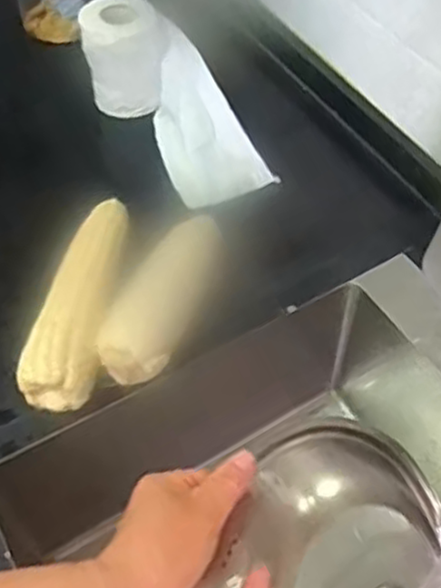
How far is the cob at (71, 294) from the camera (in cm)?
60.6
